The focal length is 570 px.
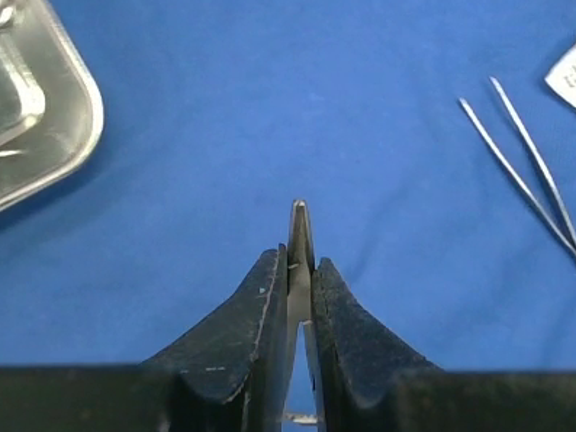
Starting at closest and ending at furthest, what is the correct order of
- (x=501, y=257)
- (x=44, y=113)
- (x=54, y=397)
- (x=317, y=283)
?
(x=54, y=397), (x=317, y=283), (x=44, y=113), (x=501, y=257)

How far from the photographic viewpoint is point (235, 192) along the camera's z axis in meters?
0.288

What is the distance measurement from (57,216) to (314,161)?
0.425 ft

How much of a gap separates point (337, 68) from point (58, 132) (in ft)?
0.459

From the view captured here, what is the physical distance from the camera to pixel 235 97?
0.283 m

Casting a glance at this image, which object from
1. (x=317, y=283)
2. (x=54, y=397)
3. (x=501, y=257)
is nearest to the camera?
(x=54, y=397)

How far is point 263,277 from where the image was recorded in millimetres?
121

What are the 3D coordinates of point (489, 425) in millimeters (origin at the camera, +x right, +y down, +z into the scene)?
(11, 12, 32)

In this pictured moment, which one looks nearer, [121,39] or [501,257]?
[121,39]

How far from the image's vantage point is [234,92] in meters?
0.283

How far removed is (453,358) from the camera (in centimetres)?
31.2

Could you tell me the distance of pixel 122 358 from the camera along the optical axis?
11.50 inches

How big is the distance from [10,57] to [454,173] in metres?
0.229

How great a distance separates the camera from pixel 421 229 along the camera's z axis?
0.301 meters

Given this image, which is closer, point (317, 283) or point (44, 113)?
point (317, 283)

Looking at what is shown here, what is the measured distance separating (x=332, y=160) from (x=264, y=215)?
1.77 inches

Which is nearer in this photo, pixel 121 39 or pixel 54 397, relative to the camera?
pixel 54 397

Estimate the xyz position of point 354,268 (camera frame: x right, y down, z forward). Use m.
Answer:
(0.035, 0.027, 0.299)

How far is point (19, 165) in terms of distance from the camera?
0.275 meters

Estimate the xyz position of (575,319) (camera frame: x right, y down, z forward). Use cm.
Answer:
(16.3, 5.9, 31.8)

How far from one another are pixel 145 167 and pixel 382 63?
0.429 feet

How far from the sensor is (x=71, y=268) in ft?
0.935

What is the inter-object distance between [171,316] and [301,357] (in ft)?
0.231
